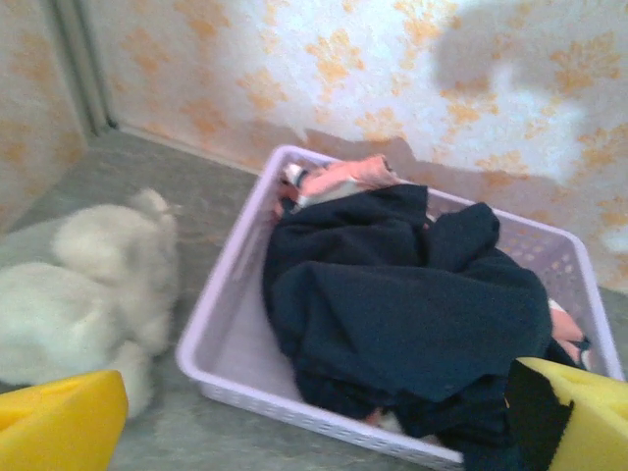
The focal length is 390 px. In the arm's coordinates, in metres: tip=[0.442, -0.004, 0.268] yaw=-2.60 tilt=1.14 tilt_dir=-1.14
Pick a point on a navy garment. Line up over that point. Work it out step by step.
Navy garment: at (412, 305)
Going straight down, the gripper lands: below the picture
Offset right in the picture ~ 0.093 m
Offset up in the picture ~ 0.095 m
Picture right, in the arm's axes = (cos(yaw), sin(yaw)) = (cos(-2.60), sin(-2.60)) = (-0.857, -0.516)
Picture up, in the arm's axes = (-sin(yaw), cos(yaw)) = (0.516, -0.857)
Move = offset right * picture right + offset up * picture up = 0.093 * (-0.857, -0.516) + 0.095 * (0.516, -0.857) = (-0.031, -0.129) m
Goal = tip + move = (0.442, -0.004) + (-0.031, -0.129) = (0.411, -0.133) m
Length of the move = sqrt((-0.031)**2 + (-0.129)**2) = 0.133 m
Lined up to begin with (within 0.02 m)? 0.133 >= 0.02, so no
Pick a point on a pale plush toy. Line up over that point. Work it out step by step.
Pale plush toy: at (89, 285)
Going straight down, the gripper lands: below the picture
Offset right in the picture ~ -0.115 m
Offset up in the picture ~ 0.098 m
Picture right, in the arm's axes = (cos(yaw), sin(yaw)) = (cos(-2.60), sin(-2.60)) = (-0.857, -0.516)
Picture up, in the arm's axes = (-sin(yaw), cos(yaw)) = (0.516, -0.857)
Move = offset right * picture right + offset up * picture up = -0.115 * (-0.857, -0.516) + 0.098 * (0.516, -0.857) = (0.149, -0.025) m
Goal = tip + move = (0.442, -0.004) + (0.149, -0.025) = (0.591, -0.029) m
Length of the move = sqrt(0.149**2 + (-0.025)**2) = 0.151 m
Lined up to begin with (within 0.02 m)? 0.151 >= 0.02, so no
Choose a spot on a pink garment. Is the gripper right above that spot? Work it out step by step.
Pink garment: at (343, 177)
Going straight down, the gripper lands: below the picture
Offset right in the picture ~ 0.066 m
Offset up in the picture ~ 0.255 m
Picture right, in the arm's axes = (cos(yaw), sin(yaw)) = (cos(-2.60), sin(-2.60)) = (-0.857, -0.516)
Picture up, in the arm's axes = (-sin(yaw), cos(yaw)) = (0.516, -0.857)
Move = offset right * picture right + offset up * picture up = 0.066 * (-0.857, -0.516) + 0.255 * (0.516, -0.857) = (0.075, -0.253) m
Goal = tip + move = (0.442, -0.004) + (0.075, -0.253) = (0.517, -0.257) m
Length of the move = sqrt(0.075**2 + (-0.253)**2) = 0.264 m
Lined up (within 0.02 m)? 0.264 >= 0.02, so no
